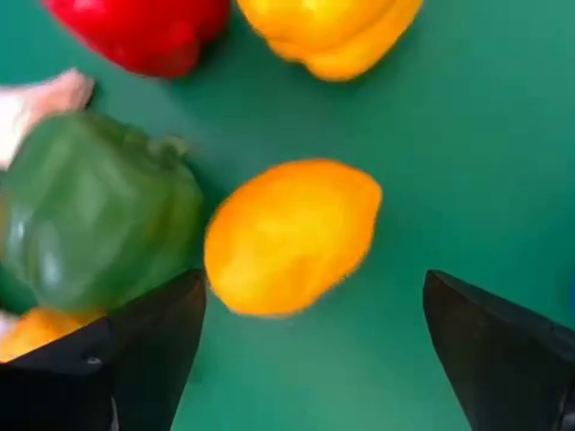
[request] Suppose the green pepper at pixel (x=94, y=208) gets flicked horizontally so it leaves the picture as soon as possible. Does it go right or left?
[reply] left
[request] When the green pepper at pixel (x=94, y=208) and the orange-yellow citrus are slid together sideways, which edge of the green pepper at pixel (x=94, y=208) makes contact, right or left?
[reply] right
